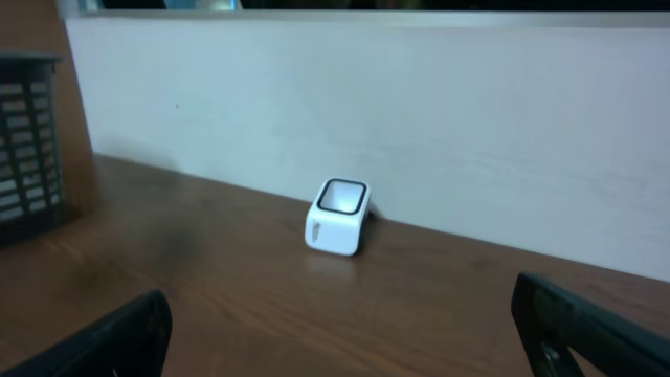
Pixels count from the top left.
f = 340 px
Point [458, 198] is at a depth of 60.9 centimeters.
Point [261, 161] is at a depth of 74.1 centimeters.
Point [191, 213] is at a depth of 65.6 centimeters.
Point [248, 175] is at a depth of 76.6 centimeters.
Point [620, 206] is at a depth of 51.9 centimeters.
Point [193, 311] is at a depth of 41.5 centimeters.
